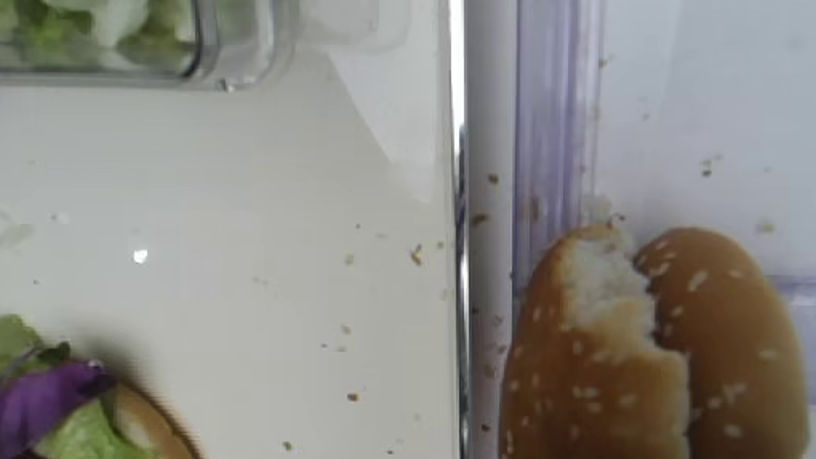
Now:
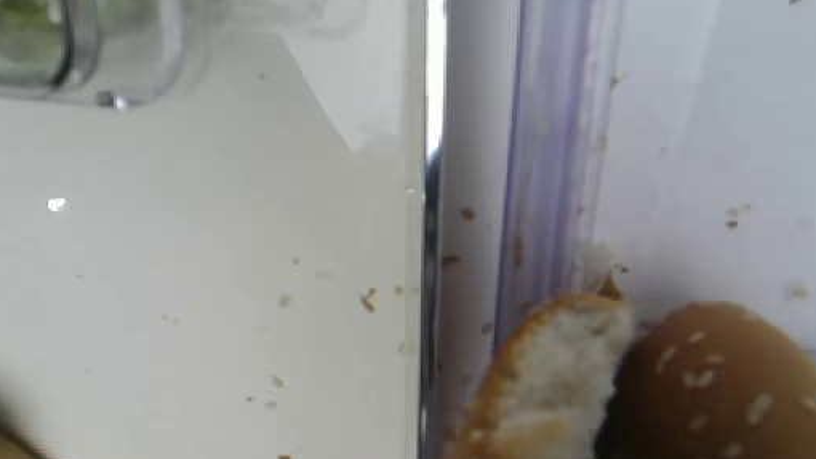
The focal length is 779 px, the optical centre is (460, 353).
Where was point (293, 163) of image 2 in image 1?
[353, 146]
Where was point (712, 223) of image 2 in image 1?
[690, 173]
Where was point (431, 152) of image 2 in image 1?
[458, 128]
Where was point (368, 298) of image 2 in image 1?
[416, 253]
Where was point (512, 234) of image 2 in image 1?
[528, 193]
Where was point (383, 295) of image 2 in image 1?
[427, 249]
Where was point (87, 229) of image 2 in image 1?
[195, 210]
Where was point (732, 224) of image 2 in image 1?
[706, 173]
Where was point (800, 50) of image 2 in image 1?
[747, 27]
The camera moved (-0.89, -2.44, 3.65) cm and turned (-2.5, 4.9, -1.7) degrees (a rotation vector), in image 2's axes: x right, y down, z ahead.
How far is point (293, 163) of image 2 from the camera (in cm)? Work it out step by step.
In image 1: (353, 146)
Lens distortion: small
Corrected for the turn = (353, 146) rotated by (2.5, -4.9, 1.7) degrees = (289, 101)
Parallax in y = 101 − 163 = -62 px
Pixels from centre = 101 − 353 = -252 px
Depth = (focal length × move down − pixels from centre × move ahead) ÷ parallax = (779 × (-2.44) − (-252) × 3.65) ÷ (-62) = (-1900.76 − (-919.8)) ÷ (-62) = -980.96 ÷ (-62) = 15.8 cm
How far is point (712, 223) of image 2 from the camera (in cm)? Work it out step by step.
In image 1: (690, 173)
Lens distortion: small
Corrected for the turn = (690, 173) rotated by (2.5, -4.9, 1.7) degrees = (627, 147)
Parallax in x = 627 − 712 = -85 px
Pixels from centre = 627 − 460 = 167 px
Depth = (focal length × move right − pixels from centre × move ahead) ÷ parallax = (779 × (-0.89) − 167 × 3.65) ÷ (-85) = (-693.31 − 609.55) ÷ (-85) = -1302.86 ÷ (-85) = 15.3 cm
